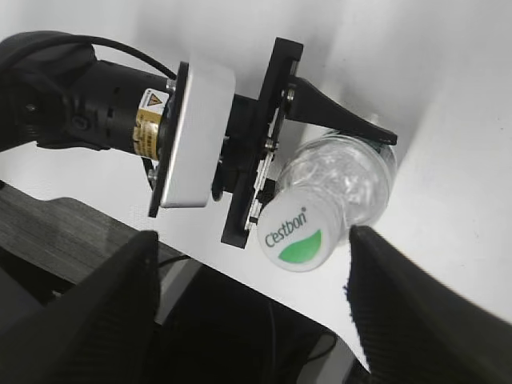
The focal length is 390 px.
Q: If the robot turned its wrist camera as little as possible so that the bottle located at (334, 186) ended up dead centre, would it turn left or right?
(a) left
(b) right
A: (b) right
Q: If the gripper's shell got scuffed by the bottle located at (334, 186), which side, left or right in the camera's view, would the scuff least likely be on?
(a) left
(b) right
A: (a) left
